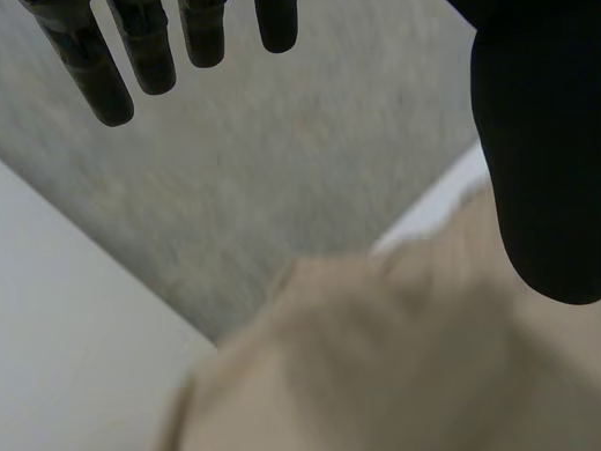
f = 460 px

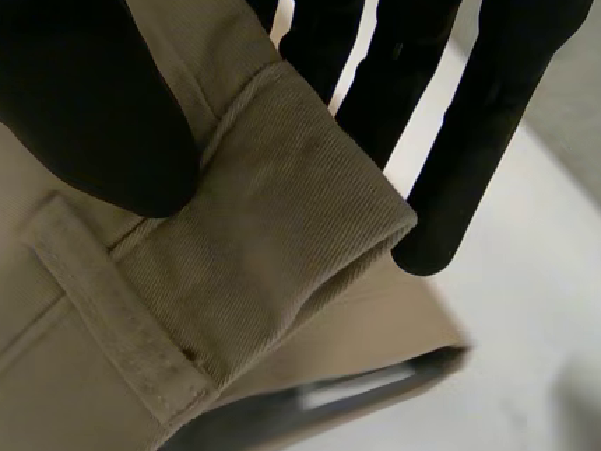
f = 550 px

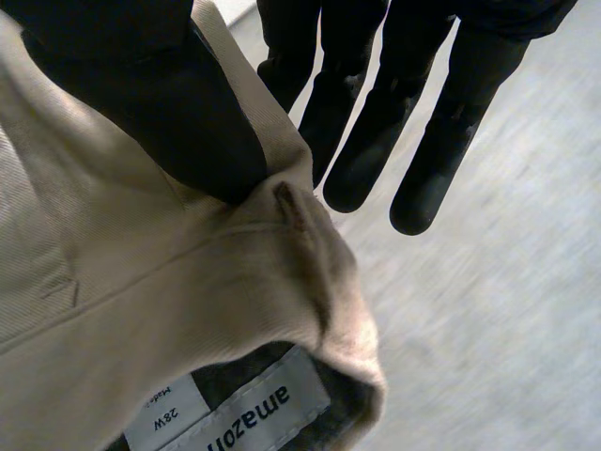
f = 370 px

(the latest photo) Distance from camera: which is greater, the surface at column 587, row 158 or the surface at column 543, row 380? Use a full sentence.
Between the surface at column 587, row 158 and the surface at column 543, row 380, the one lying at greater depth is the surface at column 587, row 158.
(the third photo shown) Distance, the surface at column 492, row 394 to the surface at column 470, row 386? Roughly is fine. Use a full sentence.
The surface at column 492, row 394 and the surface at column 470, row 386 are 3 cm apart.
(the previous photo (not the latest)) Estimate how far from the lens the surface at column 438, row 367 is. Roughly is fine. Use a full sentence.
Looking through the camera, the surface at column 438, row 367 is about 30 cm away.
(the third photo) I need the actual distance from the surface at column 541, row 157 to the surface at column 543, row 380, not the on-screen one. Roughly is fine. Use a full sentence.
The real-world distance between the surface at column 541, row 157 and the surface at column 543, row 380 is approximately 42 cm.
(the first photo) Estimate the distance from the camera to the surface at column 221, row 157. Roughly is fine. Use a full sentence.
The z-distance from the camera to the surface at column 221, row 157 is 51 cm.
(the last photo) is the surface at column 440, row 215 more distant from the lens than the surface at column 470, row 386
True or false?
True.
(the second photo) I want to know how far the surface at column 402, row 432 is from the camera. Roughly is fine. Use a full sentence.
The depth at the surface at column 402, row 432 is 26 cm.
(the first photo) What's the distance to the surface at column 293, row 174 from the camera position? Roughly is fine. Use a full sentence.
The surface at column 293, row 174 appears at a camera distance of 53 cm.
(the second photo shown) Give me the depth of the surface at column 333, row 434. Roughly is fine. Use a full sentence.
From where the picture was taken, the surface at column 333, row 434 is about 24 cm away.
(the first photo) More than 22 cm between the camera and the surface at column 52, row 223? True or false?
True.
